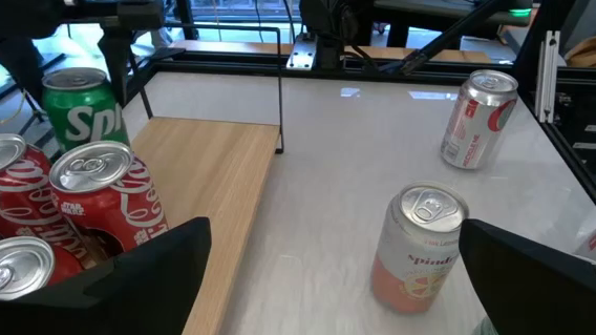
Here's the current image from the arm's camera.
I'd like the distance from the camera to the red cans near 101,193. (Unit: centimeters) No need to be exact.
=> 22 centimeters, roughly.
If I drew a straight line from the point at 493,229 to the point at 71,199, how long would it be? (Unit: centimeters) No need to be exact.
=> 24 centimeters
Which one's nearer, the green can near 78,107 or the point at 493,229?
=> It's the point at 493,229.
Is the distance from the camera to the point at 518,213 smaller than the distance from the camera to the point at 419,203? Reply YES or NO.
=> NO
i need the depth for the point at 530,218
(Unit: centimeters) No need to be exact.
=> It's about 42 centimeters away.
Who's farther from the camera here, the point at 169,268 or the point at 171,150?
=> The point at 171,150 is more distant.
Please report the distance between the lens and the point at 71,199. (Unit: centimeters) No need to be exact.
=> About 22 centimeters from the camera.
